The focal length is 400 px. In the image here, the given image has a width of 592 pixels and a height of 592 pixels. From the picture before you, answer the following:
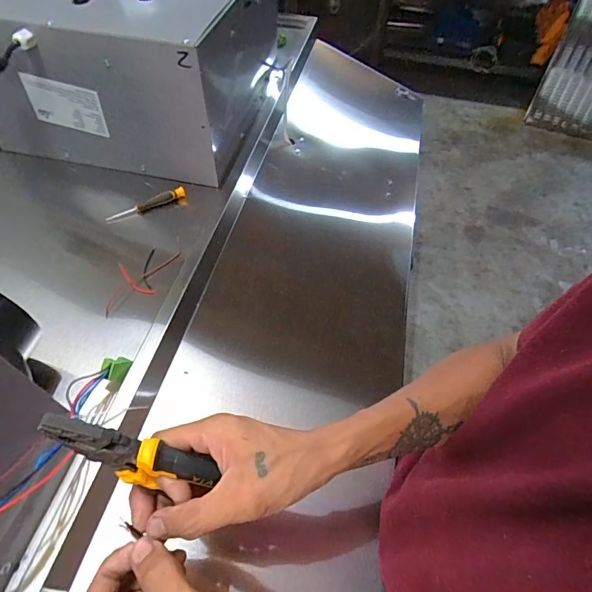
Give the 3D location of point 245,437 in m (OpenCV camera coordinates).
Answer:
(-0.035, 0.100, 0.281)

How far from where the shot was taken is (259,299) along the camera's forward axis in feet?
2.15

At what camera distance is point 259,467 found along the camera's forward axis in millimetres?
273

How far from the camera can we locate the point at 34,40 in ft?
1.79

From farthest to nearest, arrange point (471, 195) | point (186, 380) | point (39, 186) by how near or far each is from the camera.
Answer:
point (471, 195) → point (39, 186) → point (186, 380)

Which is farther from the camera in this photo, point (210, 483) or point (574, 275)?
point (574, 275)

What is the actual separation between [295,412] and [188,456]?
11.54 inches

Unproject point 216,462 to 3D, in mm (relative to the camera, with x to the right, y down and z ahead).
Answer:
(-56, 117, 280)

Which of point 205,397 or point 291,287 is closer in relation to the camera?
point 205,397

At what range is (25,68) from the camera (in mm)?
590

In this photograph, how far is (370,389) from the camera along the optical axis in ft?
1.97

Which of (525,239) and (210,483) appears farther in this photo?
(525,239)

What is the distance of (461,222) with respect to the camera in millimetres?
2203

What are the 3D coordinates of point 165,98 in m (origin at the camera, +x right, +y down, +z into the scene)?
(-0.190, -0.286, 0.577)

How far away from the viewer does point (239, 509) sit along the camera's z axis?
259 millimetres

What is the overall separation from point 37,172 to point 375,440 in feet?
2.56

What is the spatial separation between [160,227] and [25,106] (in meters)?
0.30

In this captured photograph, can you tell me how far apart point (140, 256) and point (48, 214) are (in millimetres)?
194

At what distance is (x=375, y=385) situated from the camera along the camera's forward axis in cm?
60.8

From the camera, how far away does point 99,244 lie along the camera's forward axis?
866 millimetres

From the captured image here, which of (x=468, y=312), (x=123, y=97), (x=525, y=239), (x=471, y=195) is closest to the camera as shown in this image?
(x=123, y=97)

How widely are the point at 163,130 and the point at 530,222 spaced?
2.21m

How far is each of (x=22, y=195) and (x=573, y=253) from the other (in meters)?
2.36
